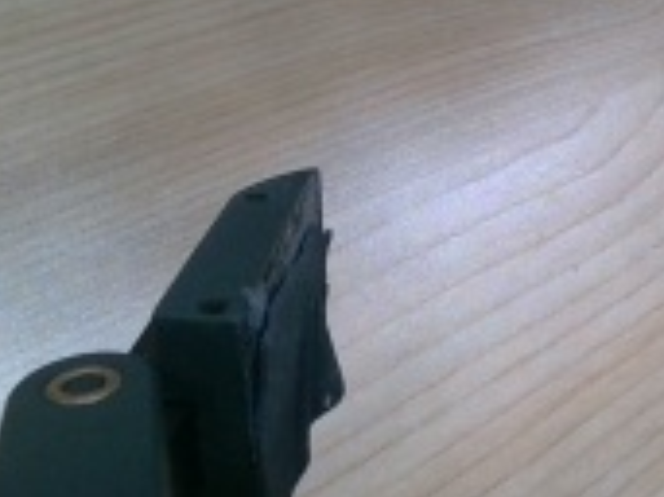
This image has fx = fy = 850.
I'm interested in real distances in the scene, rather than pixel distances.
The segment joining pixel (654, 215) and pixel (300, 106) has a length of 8.3 centimeters.
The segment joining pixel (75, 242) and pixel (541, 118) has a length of 10.1 centimeters.
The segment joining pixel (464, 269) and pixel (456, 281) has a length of 0.3 centimeters.
